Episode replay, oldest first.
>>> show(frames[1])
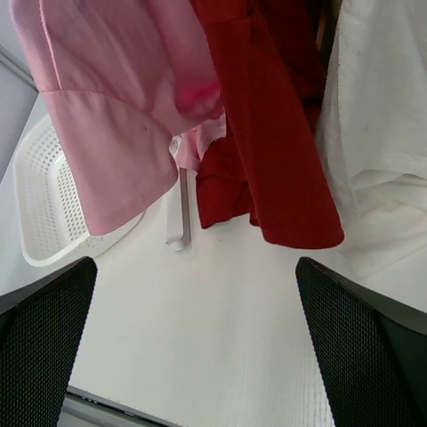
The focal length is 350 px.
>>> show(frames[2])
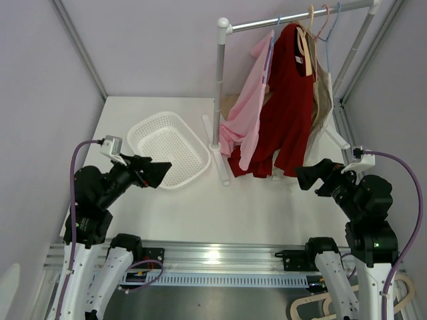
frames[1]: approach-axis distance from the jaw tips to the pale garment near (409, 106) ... 11.4 centimeters
